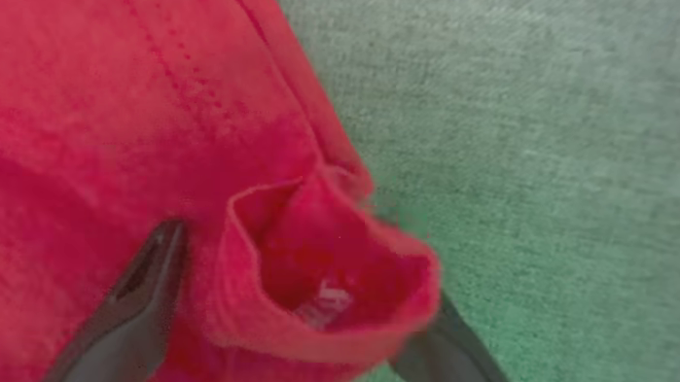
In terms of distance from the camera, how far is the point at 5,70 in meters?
0.082

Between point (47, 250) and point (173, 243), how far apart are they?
0.096 feet

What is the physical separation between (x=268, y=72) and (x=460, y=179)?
3.9 centimetres

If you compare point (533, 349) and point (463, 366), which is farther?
point (533, 349)

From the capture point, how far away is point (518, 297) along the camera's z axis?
96 millimetres

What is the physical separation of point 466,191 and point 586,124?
23 millimetres

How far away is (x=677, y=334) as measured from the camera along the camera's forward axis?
10.0 cm

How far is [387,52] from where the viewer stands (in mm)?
82

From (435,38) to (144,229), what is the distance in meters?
0.065

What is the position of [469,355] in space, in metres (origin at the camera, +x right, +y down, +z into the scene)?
(0.019, 0.024, 0.077)

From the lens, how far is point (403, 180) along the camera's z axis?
8.8cm

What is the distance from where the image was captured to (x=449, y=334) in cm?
8.0

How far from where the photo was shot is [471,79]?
8.4cm

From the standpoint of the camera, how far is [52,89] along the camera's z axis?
0.083m

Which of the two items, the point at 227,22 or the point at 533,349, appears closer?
the point at 227,22

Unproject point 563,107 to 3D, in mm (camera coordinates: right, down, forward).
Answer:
(38, -14, 87)

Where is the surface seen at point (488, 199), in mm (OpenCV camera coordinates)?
(26, 1, 90)

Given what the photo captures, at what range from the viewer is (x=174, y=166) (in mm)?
89

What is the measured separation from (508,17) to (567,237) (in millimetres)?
41
